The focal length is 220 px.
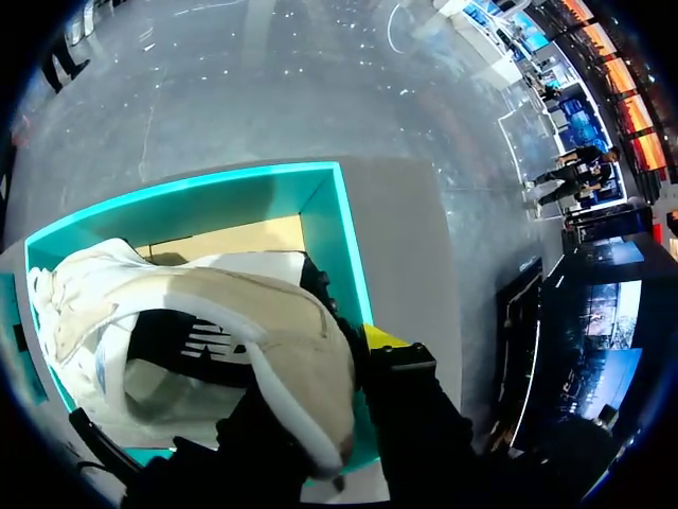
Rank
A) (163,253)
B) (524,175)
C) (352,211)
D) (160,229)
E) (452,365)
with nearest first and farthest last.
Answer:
(160,229) < (163,253) < (352,211) < (452,365) < (524,175)

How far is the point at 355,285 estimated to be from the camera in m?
0.168

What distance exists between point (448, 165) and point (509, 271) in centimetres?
122.7

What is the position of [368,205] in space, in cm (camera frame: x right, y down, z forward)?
(4.2, -6.2, 34.6)

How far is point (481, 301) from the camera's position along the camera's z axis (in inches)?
59.58

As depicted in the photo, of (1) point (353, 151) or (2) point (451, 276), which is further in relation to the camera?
(1) point (353, 151)

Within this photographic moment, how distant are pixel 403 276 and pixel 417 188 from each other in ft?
0.542

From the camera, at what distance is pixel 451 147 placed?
153.8 centimetres

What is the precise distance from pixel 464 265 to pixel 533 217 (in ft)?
6.614

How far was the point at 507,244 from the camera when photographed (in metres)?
1.789

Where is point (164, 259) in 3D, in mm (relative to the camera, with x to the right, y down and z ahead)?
(-223, 18, 219)

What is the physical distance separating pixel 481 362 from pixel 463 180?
61.38 inches

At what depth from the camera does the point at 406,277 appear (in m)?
0.359

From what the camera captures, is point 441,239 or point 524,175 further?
point 524,175

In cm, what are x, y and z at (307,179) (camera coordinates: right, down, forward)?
(-2.8, -5.4, 18.1)

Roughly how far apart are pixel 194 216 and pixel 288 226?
0.413ft

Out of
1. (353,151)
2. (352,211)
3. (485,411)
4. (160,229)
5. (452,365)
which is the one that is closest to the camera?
(160,229)

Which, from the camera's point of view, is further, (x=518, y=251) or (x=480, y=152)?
(x=518, y=251)

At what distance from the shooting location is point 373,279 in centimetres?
33.5

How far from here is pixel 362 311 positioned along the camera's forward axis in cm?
16.6

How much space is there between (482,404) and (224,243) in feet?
8.487

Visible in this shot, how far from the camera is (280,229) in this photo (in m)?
0.280

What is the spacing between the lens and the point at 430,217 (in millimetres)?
395
